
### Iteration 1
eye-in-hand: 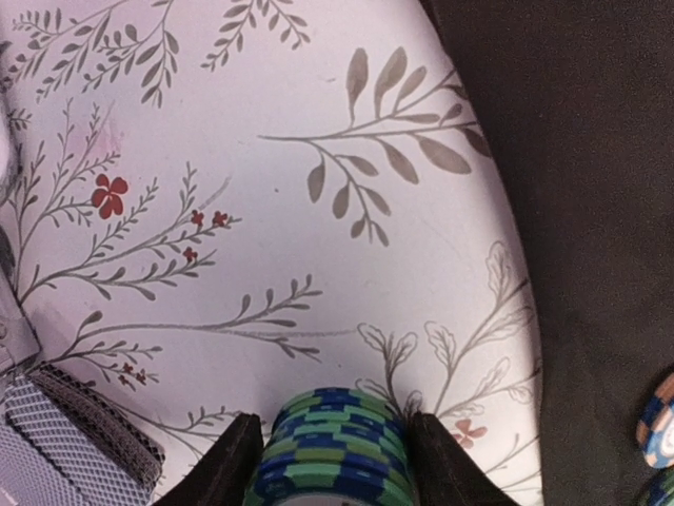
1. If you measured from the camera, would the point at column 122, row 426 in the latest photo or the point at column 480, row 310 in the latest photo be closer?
the point at column 480, row 310 in the latest photo

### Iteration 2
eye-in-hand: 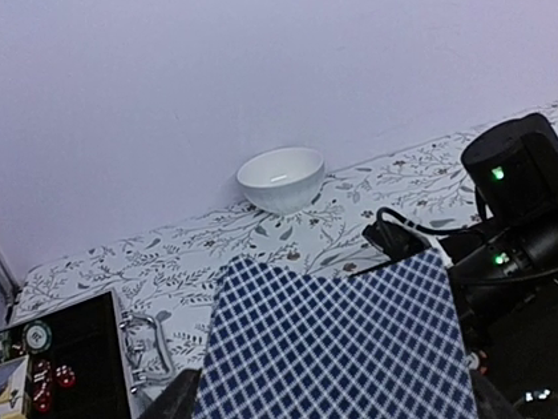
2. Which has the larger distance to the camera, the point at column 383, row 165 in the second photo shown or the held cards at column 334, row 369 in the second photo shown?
the point at column 383, row 165 in the second photo shown
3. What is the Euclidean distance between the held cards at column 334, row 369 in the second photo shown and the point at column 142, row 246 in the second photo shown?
about 57.7 centimeters
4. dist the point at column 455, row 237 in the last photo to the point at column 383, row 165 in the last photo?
about 24.5 centimeters
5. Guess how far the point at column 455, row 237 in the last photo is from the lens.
about 46.4 centimeters
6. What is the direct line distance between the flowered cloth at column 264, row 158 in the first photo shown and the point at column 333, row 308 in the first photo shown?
about 4.1 centimeters
